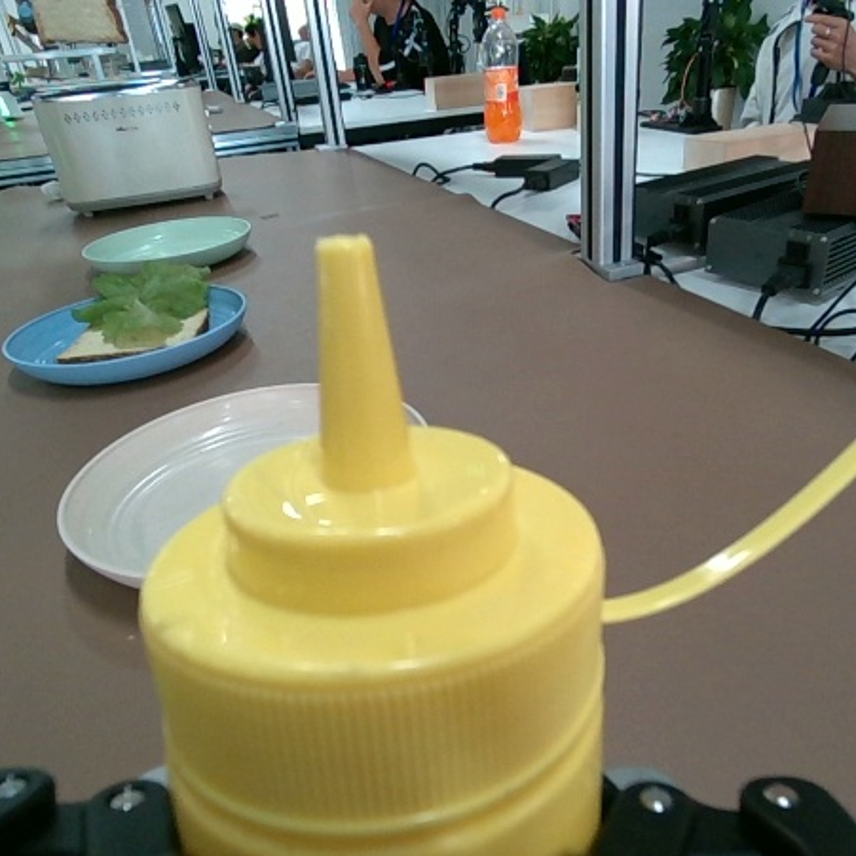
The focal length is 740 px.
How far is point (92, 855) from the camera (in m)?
0.098
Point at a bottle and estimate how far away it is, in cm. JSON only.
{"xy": [496, 55], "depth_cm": 170.8}
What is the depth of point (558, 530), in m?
0.091
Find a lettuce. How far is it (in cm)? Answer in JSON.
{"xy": [141, 308], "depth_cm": 60.5}
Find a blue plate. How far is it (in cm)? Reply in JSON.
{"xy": [31, 350], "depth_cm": 60.6}
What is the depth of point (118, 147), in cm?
115.3
